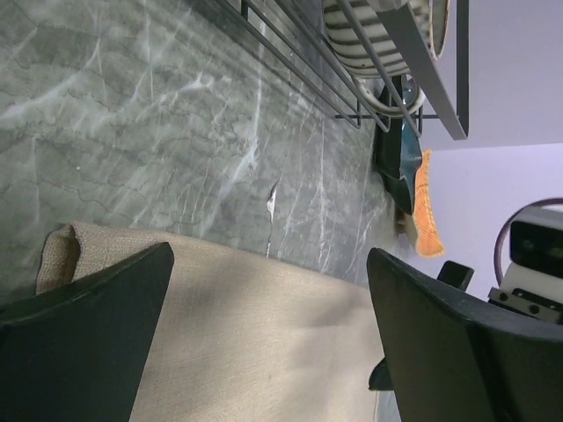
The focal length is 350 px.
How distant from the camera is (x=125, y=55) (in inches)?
5.37

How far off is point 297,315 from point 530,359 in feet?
0.76

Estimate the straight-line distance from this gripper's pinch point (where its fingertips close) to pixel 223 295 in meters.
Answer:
0.06

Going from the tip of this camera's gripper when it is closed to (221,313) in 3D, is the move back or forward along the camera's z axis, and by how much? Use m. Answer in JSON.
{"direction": "forward", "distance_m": 0.041}

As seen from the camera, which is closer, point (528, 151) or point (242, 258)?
point (242, 258)

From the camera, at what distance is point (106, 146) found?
0.427ft

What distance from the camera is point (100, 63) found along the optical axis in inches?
5.02

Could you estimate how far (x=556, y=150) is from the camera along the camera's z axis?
0.71 metres

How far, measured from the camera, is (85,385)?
0.287 ft

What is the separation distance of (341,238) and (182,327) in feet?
0.75

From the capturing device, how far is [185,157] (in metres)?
0.17

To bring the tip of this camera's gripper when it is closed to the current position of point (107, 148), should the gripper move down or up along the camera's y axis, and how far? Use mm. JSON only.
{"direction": "up", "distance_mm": 42}

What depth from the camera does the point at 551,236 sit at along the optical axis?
9.05 inches

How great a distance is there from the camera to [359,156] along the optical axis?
16.31 inches

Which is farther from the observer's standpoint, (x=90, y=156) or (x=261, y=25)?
(x=261, y=25)

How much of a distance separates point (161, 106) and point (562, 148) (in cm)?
84.6

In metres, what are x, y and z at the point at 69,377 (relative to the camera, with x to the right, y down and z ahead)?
(-0.050, 0.039, 0.081)

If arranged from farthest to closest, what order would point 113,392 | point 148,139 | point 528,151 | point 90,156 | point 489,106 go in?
1. point 528,151
2. point 489,106
3. point 148,139
4. point 90,156
5. point 113,392

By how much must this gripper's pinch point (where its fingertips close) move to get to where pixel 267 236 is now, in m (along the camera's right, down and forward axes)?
(-0.002, -0.002, 0.083)

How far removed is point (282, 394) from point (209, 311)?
0.11m

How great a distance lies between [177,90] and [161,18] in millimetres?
31

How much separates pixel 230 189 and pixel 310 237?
0.380ft

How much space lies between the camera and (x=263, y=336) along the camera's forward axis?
22.8cm

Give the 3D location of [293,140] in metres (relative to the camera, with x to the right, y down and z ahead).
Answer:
(0.010, -0.056, 0.263)

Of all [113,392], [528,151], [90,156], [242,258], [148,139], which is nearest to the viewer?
[113,392]

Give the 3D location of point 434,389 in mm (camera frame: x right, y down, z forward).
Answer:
(37, 43, 83)

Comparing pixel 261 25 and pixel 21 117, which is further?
pixel 261 25
